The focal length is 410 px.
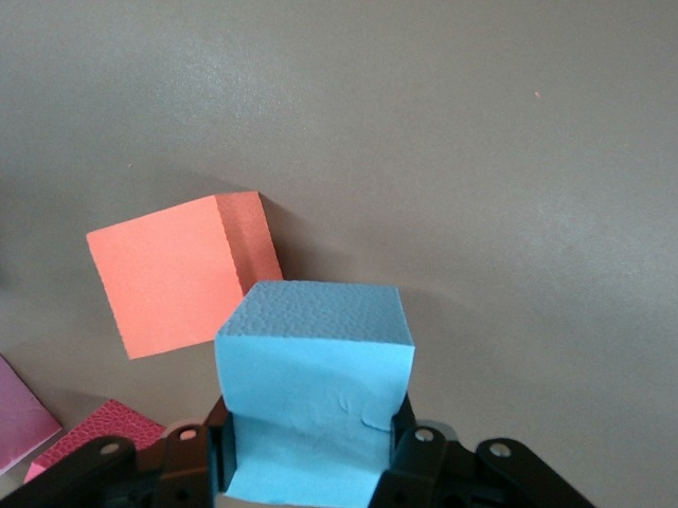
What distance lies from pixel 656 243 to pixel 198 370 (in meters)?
0.265

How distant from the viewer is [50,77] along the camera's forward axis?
0.734ft

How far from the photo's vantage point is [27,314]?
0.822 ft

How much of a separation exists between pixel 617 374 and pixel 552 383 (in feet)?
0.114

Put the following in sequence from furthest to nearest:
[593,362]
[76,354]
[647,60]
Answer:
[76,354], [593,362], [647,60]

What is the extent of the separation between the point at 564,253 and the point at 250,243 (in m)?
0.163

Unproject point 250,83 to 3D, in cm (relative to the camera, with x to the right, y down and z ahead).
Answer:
(-4.9, -9.3, 21.6)

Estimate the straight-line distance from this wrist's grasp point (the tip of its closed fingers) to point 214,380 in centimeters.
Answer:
10.9

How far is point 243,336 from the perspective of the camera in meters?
0.122

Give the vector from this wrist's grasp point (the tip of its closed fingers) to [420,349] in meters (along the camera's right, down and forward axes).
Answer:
(0.054, -0.010, 0.069)

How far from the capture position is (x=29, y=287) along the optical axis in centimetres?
24.7

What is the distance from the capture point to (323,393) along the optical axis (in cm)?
12.5

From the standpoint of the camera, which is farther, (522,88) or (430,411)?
(430,411)

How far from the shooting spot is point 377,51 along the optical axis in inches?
8.17

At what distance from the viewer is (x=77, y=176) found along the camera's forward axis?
9.15 inches

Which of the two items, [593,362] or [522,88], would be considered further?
[593,362]

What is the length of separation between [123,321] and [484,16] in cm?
22.6

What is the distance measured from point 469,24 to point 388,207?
0.323ft

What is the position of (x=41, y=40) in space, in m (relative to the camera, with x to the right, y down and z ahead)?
(-0.163, -0.118, 0.221)

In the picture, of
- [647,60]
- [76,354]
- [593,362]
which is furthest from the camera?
[76,354]

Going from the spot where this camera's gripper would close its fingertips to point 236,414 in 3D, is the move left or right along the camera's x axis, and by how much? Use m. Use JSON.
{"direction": "left", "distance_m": 0.024}

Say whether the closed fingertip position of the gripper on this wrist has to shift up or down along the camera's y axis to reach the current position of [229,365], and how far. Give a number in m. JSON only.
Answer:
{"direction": "up", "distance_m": 0.030}

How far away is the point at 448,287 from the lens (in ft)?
0.740

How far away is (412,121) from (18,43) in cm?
21.7

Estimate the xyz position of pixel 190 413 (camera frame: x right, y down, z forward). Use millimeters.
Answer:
(-95, 96, 254)

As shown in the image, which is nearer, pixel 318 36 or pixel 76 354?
pixel 318 36

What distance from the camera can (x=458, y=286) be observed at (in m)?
0.225
